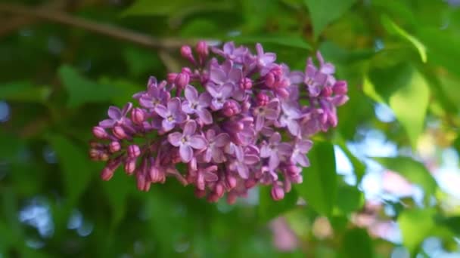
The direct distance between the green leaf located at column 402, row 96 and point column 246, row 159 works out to 0.110 metres.
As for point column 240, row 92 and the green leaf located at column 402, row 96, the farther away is the green leaf located at column 402, row 96.
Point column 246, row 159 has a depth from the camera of 0.435 metres.
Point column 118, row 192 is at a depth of 0.554 metres.
